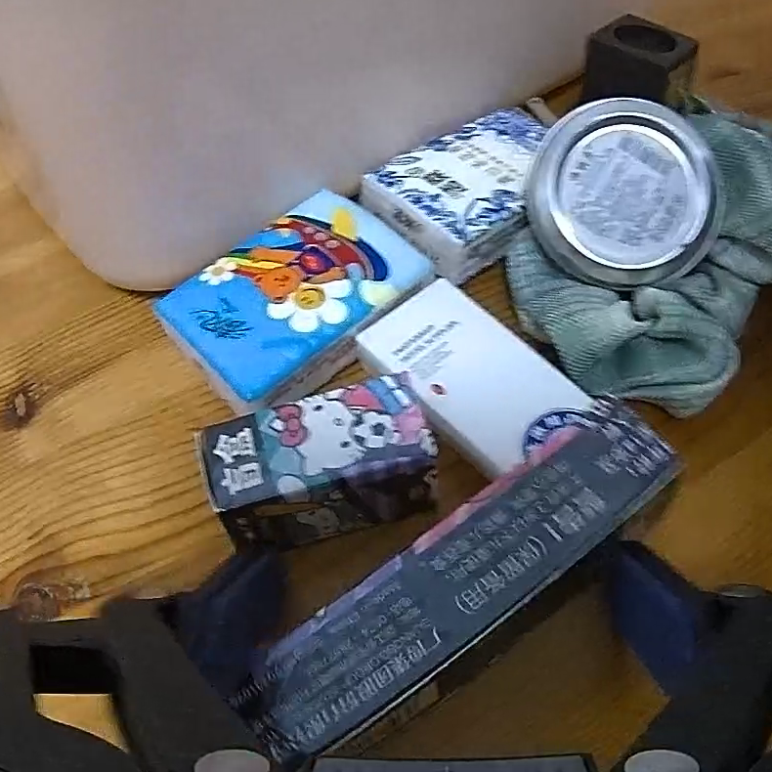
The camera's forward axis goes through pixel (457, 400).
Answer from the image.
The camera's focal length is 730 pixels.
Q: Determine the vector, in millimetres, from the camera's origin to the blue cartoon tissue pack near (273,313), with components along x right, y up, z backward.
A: (-46, 19, -187)
